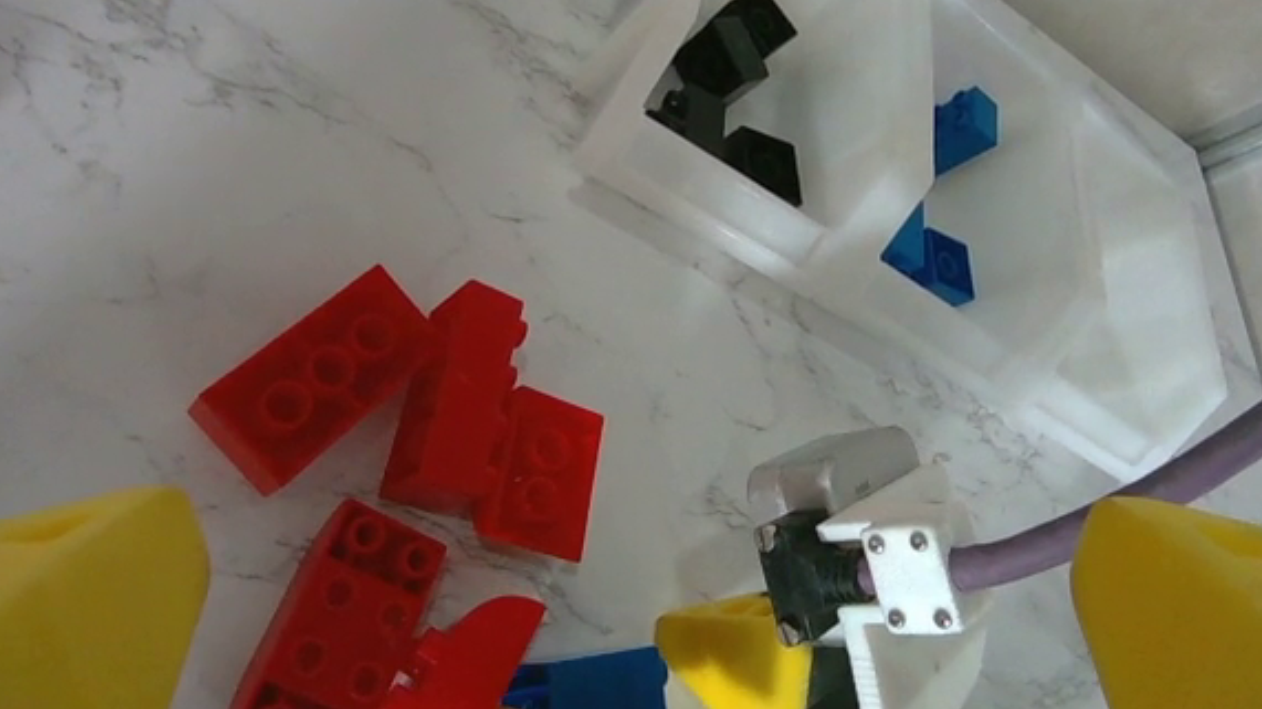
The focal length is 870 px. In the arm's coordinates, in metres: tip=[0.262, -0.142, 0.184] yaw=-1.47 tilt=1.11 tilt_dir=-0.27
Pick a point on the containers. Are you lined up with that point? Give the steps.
Containers: at (666, 7)
Going straight down, the gripper lands at: (240, 628)
Error right in the image ≈ 0.083 m
Error up in the image ≈ 0.204 m
Image right, in the arm's axes = (cos(yaw), sin(yaw)) = (cos(-1.47), sin(-1.47)) = (0.101, -0.995)
Image up, in the arm's axes = (-sin(yaw), cos(yaw)) = (0.995, 0.101)
Move = error right × image right + error up × image up = 0.083 × (0.101, -0.995) + 0.204 × (0.995, 0.101) = (0.211, -0.062) m
Goal = tip + move = (0.262, -0.142) + (0.211, -0.062) = (0.473, -0.204) m
Distance to move = √(0.211² + (-0.062)²) = 0.220 m
Lined up (within 0.02 m)? 0.220 ≥ 0.02, so no
